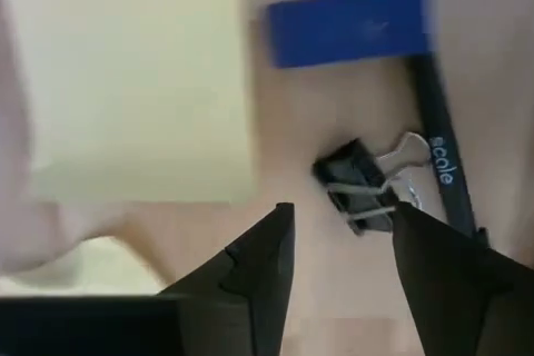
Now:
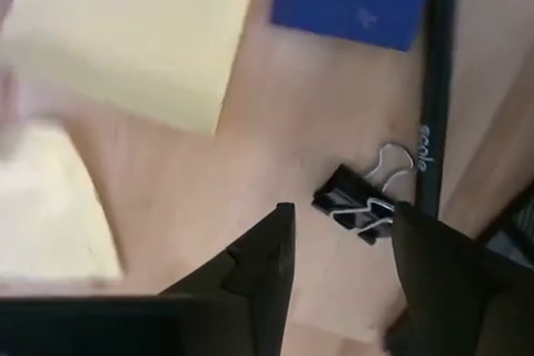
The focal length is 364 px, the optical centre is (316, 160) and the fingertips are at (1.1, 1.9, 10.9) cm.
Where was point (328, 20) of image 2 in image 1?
[335, 44]
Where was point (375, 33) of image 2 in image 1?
[387, 41]
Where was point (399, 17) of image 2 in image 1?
[406, 15]
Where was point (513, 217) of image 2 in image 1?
out of view
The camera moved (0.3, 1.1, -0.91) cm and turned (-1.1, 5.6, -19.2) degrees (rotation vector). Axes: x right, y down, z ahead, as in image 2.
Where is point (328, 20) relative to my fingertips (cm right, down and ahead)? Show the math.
In image 1: (335, 44)
Lens distortion: small
Without the rotation = (335, 44) rotated by (1.1, -5.6, 19.2) degrees = (338, 44)
Parallax in y = 44 - 20 = 24 px
Pixels from centre = 44 - 160 = -116 px
Depth = (focal length · move down - pixels from centre · move ahead) / parallax = (364 · 1.1 - (-116) · (-0.91)) / 24 = (400.4 - 105.56) / 24 = 294.84 / 24 = 12.3 cm
Right of the camera = (x - centre x) · depth / focal length = (328 - 316) · 12.3 / 364 = 0.4 cm
Down from the camera = (y - centre y) · depth / focal length = (20 - 160) · 12.3 / 364 = -4.7 cm
From the fingertips = (right, down, depth) - fingertips = (0.4, -4.7, 12.3) - (1.1, 1.9, 10.9) = (-0.7, -6.6, 1.4) cm
Between the fingers? no
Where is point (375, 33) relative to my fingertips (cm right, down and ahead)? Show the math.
In image 1: (387, 41)
Lens distortion: small
Without the rotation = (387, 41) rotated by (1.1, -5.6, 19.2) degrees = (387, 59)
Parallax in y = 59 - 33 = 26 px
Pixels from centre = 59 - 160 = -101 px
Depth = (focal length · move down - pixels from centre · move ahead) / parallax = (364 · 1.1 - (-101) · (-0.91)) / 26 = (400.4 - 91.91) / 26 = 308.49 / 26 = 11.9 cm
Right of the camera = (x - centre x) · depth / focal length = (375 - 316) · 11.9 / 364 = 1.9 cm
Down from the camera = (y - centre y) · depth / focal length = (33 - 160) · 11.9 / 364 = -4.2 cm
From the fingertips = (right, down, depth) - fingertips = (1.9, -4.2, 11.9) - (1.1, 1.9, 10.9) = (0.8, -6.1, 1.0) cm
Between the fingers? no
